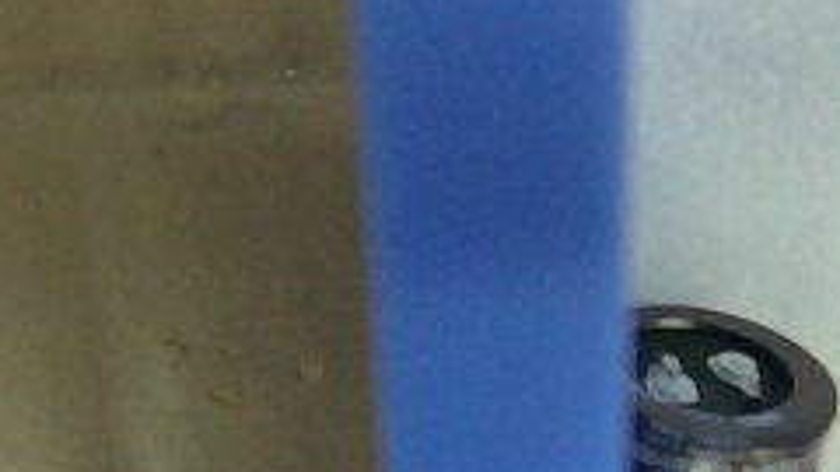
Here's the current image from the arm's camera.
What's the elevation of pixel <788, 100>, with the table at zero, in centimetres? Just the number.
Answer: 0.0
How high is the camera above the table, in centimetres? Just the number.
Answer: 20.3
